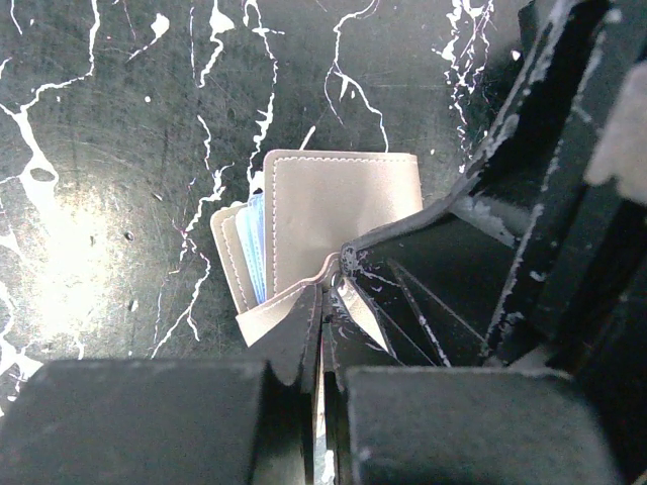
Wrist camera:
Relative to the camera, the surface at (472, 401) sits at a depth of 3.2 cm.
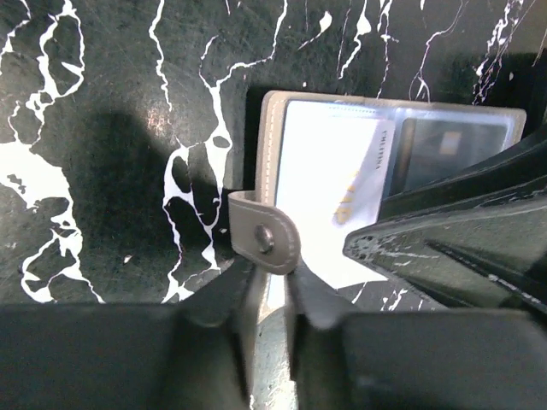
Relative to the camera, the surface at (257, 131) sits at a depth of 13.6 cm.
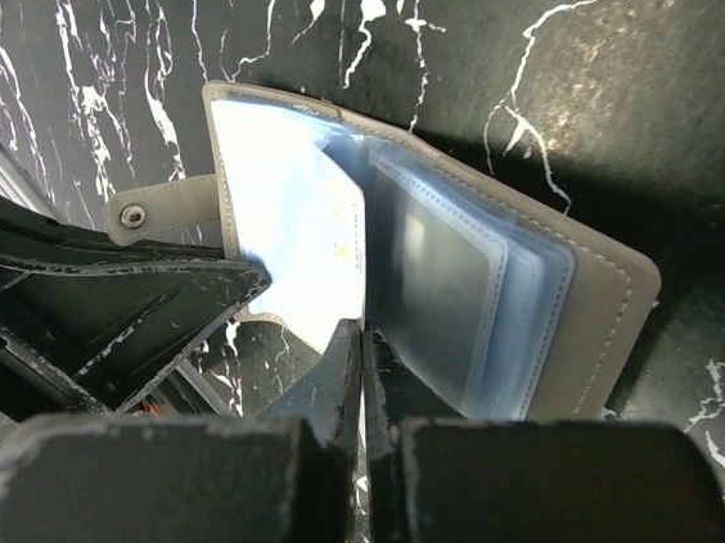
Relative to the camera, the surface at (501, 284) sits at a depth of 11.7 cm.
